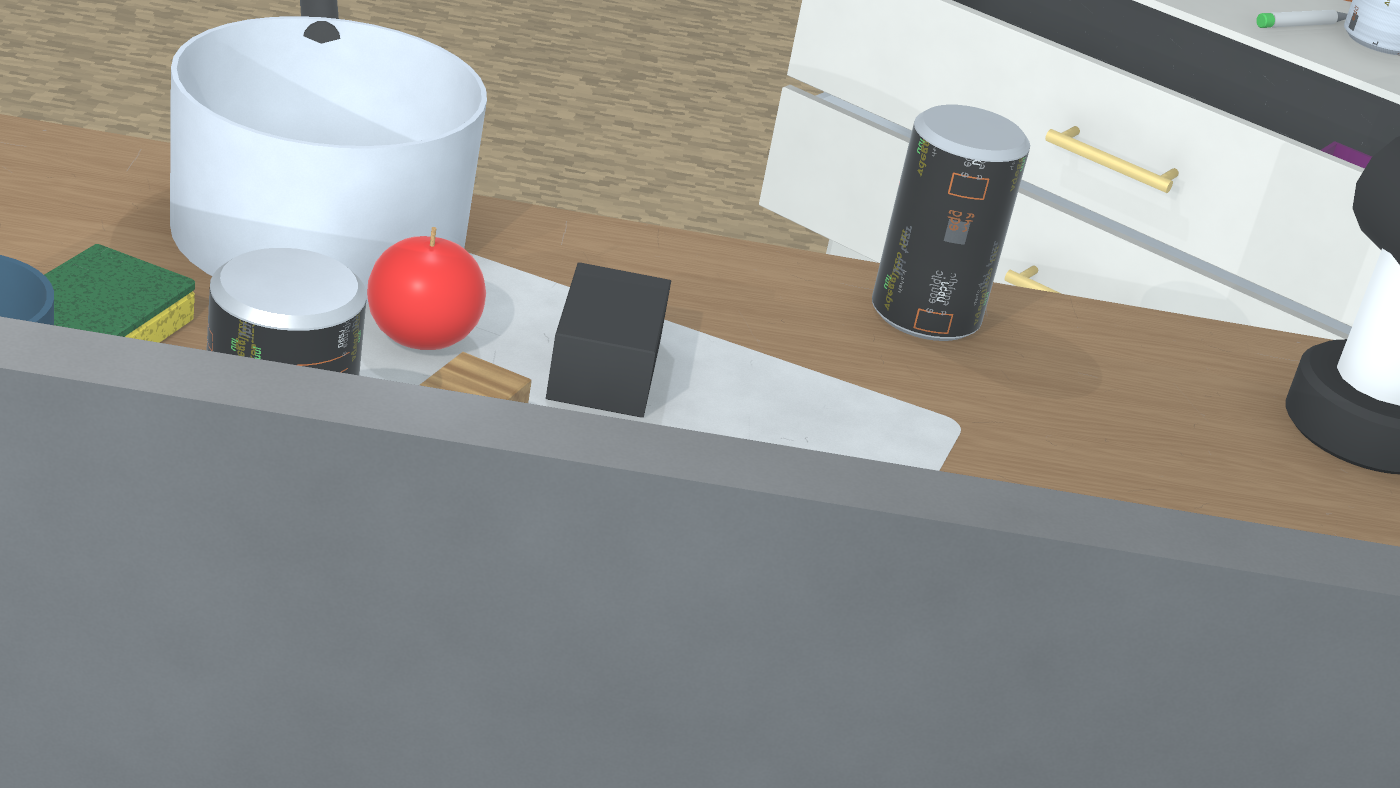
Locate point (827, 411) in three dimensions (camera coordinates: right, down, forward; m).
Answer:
(0.068, 0.009, 1.104)

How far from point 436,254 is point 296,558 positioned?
2.017 feet

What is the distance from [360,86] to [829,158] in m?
0.753

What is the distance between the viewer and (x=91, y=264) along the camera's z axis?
41.70 inches

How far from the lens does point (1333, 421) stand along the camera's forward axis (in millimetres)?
1145

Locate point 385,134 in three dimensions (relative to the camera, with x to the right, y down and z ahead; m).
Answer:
(-0.187, -0.154, 1.229)

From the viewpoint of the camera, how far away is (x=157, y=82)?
2.916 metres

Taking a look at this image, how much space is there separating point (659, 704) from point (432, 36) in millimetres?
2841

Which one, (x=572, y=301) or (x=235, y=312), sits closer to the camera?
(x=235, y=312)

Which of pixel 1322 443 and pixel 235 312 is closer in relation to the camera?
pixel 235 312

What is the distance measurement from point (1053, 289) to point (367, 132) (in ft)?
2.513

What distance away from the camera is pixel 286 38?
119.4 centimetres

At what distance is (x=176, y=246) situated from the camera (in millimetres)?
1138

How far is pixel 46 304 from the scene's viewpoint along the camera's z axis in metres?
0.860

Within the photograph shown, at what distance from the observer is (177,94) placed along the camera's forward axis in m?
1.092

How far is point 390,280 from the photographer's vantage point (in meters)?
1.057

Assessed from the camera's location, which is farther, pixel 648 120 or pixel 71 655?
pixel 648 120

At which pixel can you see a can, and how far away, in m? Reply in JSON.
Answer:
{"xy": [949, 221], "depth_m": 1.148}
